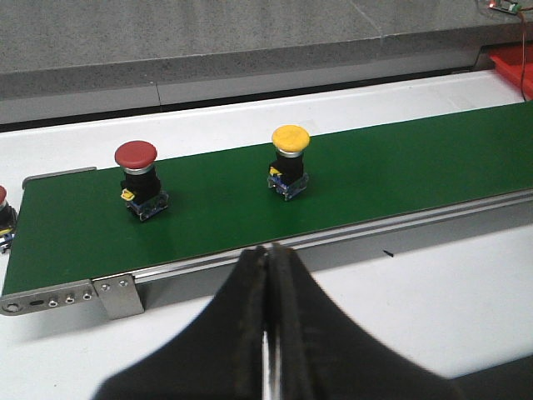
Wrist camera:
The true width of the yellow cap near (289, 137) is 3.7 cm.
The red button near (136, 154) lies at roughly 37.9 cm from the camera.
